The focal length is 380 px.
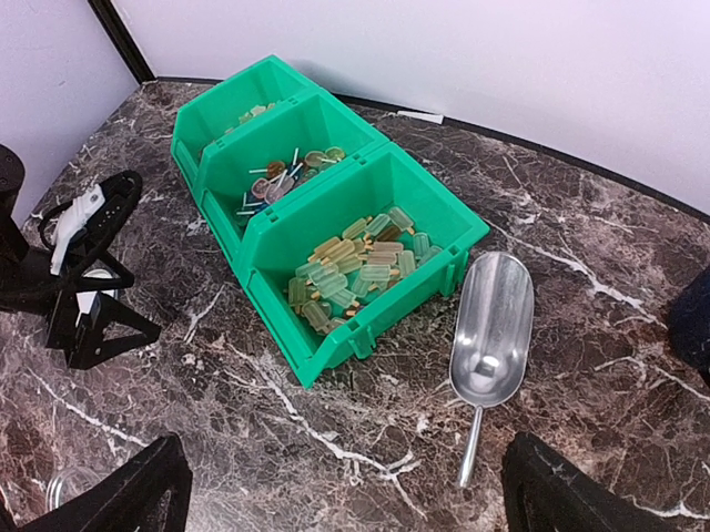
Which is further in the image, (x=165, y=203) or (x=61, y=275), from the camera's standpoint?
(x=165, y=203)

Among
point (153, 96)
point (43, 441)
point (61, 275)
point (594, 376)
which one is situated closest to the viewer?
point (61, 275)

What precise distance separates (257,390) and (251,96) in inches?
14.30

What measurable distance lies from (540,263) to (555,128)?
17.4 centimetres

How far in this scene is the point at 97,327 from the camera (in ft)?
0.805

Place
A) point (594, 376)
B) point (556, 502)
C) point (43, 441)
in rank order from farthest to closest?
1. point (43, 441)
2. point (594, 376)
3. point (556, 502)

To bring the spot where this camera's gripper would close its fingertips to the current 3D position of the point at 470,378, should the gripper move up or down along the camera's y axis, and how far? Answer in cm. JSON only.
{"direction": "down", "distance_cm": 3.4}

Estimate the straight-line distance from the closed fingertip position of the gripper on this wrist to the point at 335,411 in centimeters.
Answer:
21.7

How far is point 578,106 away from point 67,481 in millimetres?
695

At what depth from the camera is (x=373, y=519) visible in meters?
0.252

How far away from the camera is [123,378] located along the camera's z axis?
0.343 metres

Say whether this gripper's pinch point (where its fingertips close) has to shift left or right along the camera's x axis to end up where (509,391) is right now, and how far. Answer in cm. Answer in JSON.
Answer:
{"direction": "right", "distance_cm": 12.3}

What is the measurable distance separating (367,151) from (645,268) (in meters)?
0.303

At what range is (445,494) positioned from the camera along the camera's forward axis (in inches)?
9.92

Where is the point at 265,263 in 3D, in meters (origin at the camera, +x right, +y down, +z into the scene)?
(-0.068, -0.003, 0.325)

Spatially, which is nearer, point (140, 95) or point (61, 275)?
point (61, 275)

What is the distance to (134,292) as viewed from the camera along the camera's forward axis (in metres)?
0.392

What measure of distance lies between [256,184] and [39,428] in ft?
1.317

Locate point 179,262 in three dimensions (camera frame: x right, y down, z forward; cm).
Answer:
(-18.6, -0.5, 40.1)

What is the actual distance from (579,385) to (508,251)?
0.142m

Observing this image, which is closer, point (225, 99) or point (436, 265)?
point (436, 265)

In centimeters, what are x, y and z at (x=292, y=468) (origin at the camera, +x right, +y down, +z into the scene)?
(-4.3, 16.6, 28.1)

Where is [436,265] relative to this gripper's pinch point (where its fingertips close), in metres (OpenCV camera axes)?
(0.064, -0.053, 0.168)

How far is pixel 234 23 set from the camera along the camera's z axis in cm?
46.9

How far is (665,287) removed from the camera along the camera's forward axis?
289mm

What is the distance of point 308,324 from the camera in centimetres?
33.5

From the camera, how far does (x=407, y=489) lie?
10.21 inches
